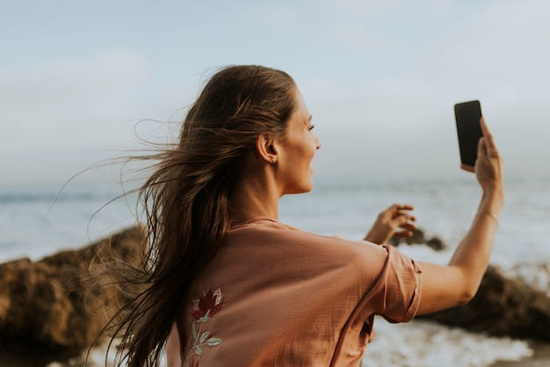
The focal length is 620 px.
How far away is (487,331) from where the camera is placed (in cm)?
501

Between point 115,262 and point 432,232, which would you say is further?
point 432,232

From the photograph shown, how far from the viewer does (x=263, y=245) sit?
5.28ft

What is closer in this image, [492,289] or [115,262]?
[115,262]

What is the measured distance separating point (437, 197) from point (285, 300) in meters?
20.3

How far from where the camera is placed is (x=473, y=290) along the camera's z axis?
169 cm

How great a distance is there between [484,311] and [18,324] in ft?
11.9

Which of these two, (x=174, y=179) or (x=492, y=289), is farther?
(x=492, y=289)

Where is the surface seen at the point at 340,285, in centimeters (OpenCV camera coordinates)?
(16, 25, 151)

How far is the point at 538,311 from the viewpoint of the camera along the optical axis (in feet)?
16.0

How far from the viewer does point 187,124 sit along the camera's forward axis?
1.84 m

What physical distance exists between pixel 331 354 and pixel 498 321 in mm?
3865

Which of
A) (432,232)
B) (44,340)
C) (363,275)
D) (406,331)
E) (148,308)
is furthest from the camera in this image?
(432,232)

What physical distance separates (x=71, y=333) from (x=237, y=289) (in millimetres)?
3215

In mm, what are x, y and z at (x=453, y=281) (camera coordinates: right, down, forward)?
(481, 262, 1657)

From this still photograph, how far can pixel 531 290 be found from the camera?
16.2ft

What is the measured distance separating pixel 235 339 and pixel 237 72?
2.49 feet

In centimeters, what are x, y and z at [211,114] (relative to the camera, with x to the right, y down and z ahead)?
(-18, -20, 177)

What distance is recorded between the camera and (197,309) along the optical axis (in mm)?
1681

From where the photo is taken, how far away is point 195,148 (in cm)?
174

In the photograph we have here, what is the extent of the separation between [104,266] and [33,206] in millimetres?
21764

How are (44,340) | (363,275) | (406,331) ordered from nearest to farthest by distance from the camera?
(363,275), (44,340), (406,331)

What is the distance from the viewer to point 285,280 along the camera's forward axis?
5.15 ft
